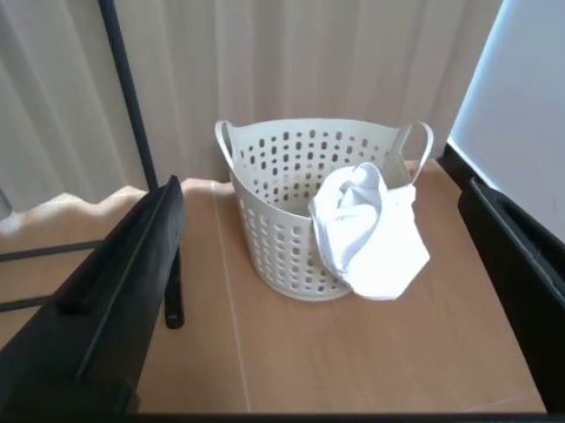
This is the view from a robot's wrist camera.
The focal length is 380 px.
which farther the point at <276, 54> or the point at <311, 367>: point at <276, 54>
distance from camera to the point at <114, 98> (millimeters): 1018
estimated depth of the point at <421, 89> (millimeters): 1188
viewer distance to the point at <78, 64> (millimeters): 946
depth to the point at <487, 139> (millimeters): 1178
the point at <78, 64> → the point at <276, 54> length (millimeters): 488
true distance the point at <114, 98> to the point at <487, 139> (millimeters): 1094
